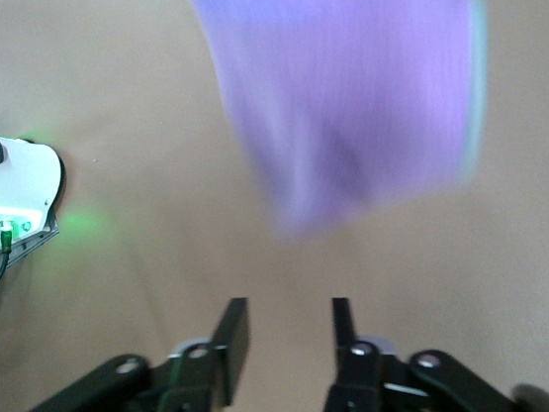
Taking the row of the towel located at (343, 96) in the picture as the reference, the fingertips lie below it.
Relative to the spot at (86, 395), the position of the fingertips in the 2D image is higher.
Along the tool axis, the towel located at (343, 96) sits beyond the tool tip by 129 mm.
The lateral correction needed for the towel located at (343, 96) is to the right.
